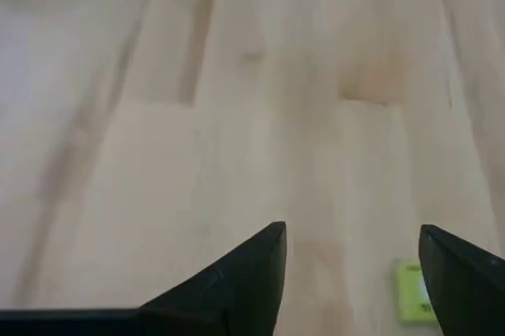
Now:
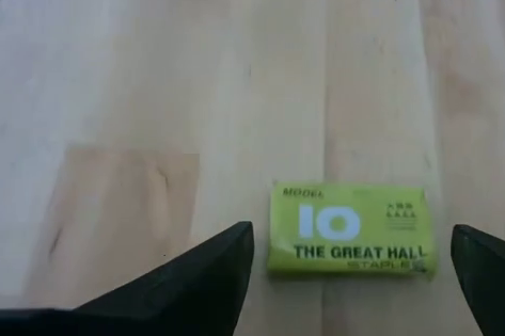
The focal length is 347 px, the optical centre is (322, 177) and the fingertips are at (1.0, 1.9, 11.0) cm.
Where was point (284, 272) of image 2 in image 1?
[409, 321]
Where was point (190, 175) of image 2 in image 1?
[339, 259]
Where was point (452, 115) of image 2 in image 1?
[501, 199]
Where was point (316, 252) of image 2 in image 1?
[432, 308]
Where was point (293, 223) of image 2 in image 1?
[417, 290]
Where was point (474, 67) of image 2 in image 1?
out of view
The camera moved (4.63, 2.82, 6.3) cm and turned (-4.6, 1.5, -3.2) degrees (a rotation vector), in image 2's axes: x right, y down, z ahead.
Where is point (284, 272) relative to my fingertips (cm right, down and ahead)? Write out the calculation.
Same point in image 1: (409, 321)
Lens distortion: small
Corrected for the turn = (409, 321) rotated by (4.6, -1.5, 3.2) degrees = (390, 293)
Parallax in x = 390 - 284 = 106 px
Pixels from centre = 390 - 322 = 68 px
Depth = (focal length * move right - pixels from centre * move ahead) / parallax = (347 * 4.63 - 68 * 6.3) / 106 = (1606.61 - 428.4) / 106 = 1178.21 / 106 = 11.1 cm
Right of the camera = (x - centre x) * depth / focal length = (284 - 322) * 11.1 / 347 = -1.2 cm
Down from the camera = (y - centre y) * depth / focal length = (272 - 177) * 11.1 / 347 = 3.0 cm
From the fingertips = (right, down, depth) - fingertips = (-1.2, 3.0, 11.1) - (1.0, 1.9, 11.0) = (-2.2, 1.1, 0.1) cm
Is that point where the fingertips would close? maybe
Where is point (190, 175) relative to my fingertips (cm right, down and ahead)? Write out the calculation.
Same point in image 1: (339, 259)
Lens distortion: small
Corrected for the turn = (339, 259) rotated by (4.6, -1.5, 3.2) degrees = (326, 231)
Parallax in x = 326 - 190 = 136 px
Pixels from centre = 326 - 322 = 4 px
Depth = (focal length * move right - pixels from centre * move ahead) / parallax = (347 * 4.63 - 4 * 6.3) / 136 = (1606.61 - 25.2) / 136 = 1581.41 / 136 = 11.6 cm
Right of the camera = (x - centre x) * depth / focal length = (190 - 322) * 11.6 / 347 = -4.4 cm
Down from the camera = (y - centre y) * depth / focal length = (175 - 177) * 11.6 / 347 = -0.1 cm
From the fingertips = (right, down, depth) - fingertips = (-4.4, -0.1, 11.6) - (1.0, 1.9, 11.0) = (-5.4, -2.0, 0.6) cm
Is that point where the fingertips would close? no
